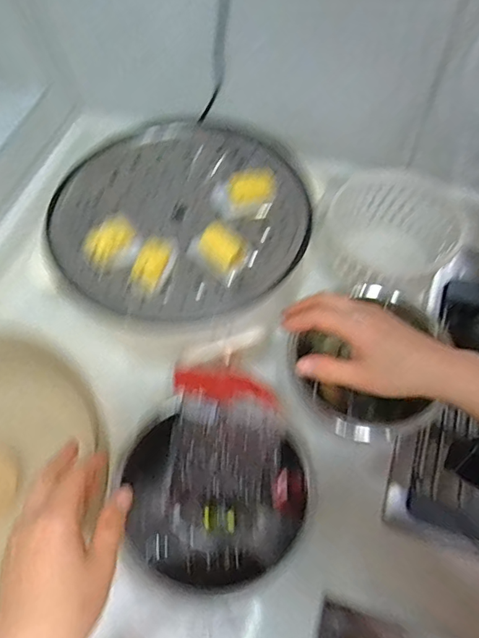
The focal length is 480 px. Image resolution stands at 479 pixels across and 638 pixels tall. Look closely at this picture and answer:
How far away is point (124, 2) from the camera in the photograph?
0.69 meters

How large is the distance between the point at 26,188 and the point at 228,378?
532 millimetres

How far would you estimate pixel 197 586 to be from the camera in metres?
0.53

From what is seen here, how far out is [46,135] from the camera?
838 millimetres

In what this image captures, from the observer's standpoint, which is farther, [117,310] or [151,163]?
[151,163]

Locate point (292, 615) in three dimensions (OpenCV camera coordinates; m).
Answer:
(0.059, 0.330, 0.538)

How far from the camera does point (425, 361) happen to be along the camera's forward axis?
387 mm

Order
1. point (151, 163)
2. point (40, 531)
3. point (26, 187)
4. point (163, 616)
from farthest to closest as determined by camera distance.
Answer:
1. point (26, 187)
2. point (151, 163)
3. point (163, 616)
4. point (40, 531)

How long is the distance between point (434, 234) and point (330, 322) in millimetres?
427

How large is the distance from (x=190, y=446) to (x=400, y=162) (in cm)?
51.2

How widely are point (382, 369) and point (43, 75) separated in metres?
0.73

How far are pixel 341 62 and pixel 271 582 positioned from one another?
0.68m

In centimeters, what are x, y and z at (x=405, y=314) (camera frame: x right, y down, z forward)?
(20.9, -0.5, 61.1)

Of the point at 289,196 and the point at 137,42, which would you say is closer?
the point at 289,196

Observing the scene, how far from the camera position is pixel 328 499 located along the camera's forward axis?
1.937 ft

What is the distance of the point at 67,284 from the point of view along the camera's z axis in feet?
1.94

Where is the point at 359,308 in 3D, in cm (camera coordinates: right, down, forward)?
(10.2, -0.9, 41.1)

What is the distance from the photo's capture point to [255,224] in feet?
2.06

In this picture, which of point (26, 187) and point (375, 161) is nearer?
point (375, 161)

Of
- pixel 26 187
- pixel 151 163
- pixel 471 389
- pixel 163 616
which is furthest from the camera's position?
pixel 26 187

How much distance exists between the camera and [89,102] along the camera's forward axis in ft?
2.75

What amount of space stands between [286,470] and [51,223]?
0.44 m

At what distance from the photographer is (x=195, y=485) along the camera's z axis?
1.843 feet
